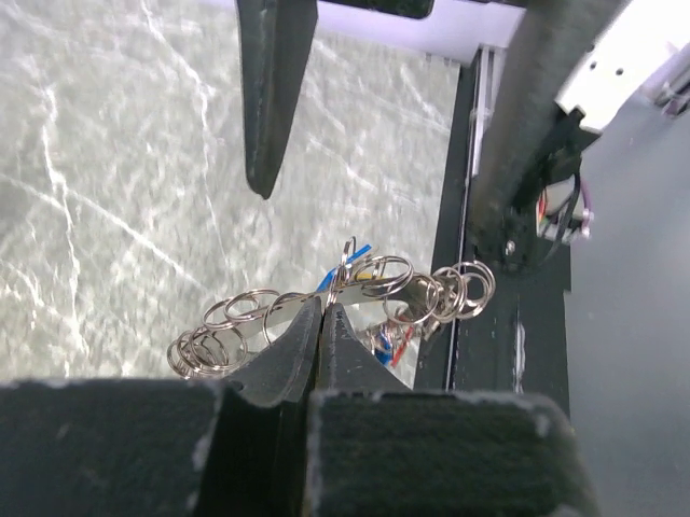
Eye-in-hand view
The spot at pixel (525, 321) is at a depth of 17 inches.
Measured point to point, the spot at pixel (574, 466) and the spot at pixel (404, 371) are 15 inches apart.
The spot at pixel (260, 162) appears at a camera distance of 5 inches.
The camera's distance to the spot at pixel (404, 371) comes out to 16 inches.
The range from the camera to the spot at pixel (180, 55) is 23 inches.
The Euclidean distance from the spot at pixel (260, 162) to the spot at pixel (216, 250) measures 14 inches.
The estimated depth of the spot at pixel (605, 448) from the camera is 15 inches.
